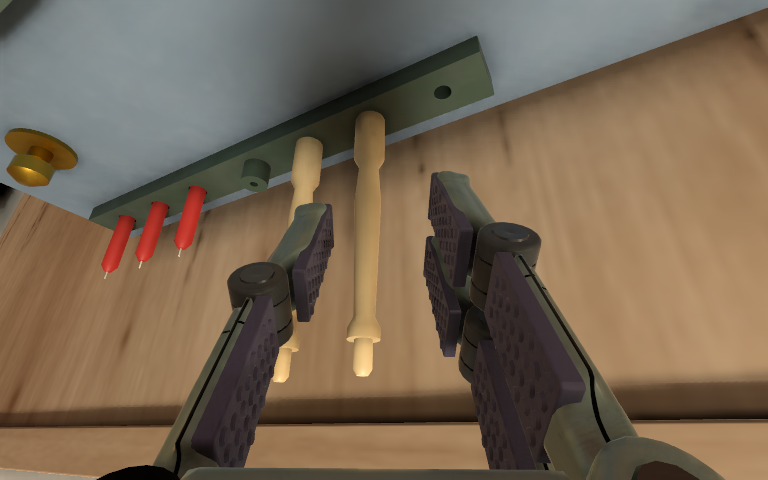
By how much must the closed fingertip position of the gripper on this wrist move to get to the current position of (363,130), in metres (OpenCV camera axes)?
(-0.012, -0.077, 0.123)

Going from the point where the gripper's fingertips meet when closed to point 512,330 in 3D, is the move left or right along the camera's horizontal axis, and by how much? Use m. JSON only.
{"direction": "right", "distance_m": 0.026}

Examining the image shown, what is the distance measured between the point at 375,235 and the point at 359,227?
0.035ft

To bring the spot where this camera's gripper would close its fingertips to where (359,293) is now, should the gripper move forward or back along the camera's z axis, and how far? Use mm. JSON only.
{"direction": "forward", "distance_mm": 73}

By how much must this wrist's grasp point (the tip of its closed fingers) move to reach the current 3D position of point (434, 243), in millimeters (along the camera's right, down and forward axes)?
(20, -1, 11)

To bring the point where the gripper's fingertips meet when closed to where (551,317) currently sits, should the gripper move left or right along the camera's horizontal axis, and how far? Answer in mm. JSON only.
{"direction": "right", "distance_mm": 30}

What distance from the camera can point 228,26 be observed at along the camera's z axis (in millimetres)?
225

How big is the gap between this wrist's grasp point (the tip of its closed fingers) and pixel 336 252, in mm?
185

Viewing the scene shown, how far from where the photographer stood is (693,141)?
0.216m

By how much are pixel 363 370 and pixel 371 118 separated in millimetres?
165

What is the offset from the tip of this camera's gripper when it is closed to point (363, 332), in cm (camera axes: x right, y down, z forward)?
(-0.9, 4.4, 6.0)

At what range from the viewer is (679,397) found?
0.566 ft

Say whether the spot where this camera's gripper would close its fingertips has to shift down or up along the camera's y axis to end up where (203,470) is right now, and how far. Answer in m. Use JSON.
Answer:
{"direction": "down", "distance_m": 0.023}

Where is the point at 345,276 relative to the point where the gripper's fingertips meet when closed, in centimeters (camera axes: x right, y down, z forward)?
(-2.9, 2.6, 16.6)

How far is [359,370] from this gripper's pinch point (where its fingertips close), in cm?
8.4

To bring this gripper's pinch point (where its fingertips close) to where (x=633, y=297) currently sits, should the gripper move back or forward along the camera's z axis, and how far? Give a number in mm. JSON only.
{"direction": "forward", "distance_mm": 67}

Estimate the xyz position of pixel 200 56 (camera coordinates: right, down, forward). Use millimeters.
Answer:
(-119, -119, 242)

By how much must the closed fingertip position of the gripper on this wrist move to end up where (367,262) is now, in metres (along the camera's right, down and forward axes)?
(-0.008, 0.010, 0.080)

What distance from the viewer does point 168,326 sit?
379 millimetres
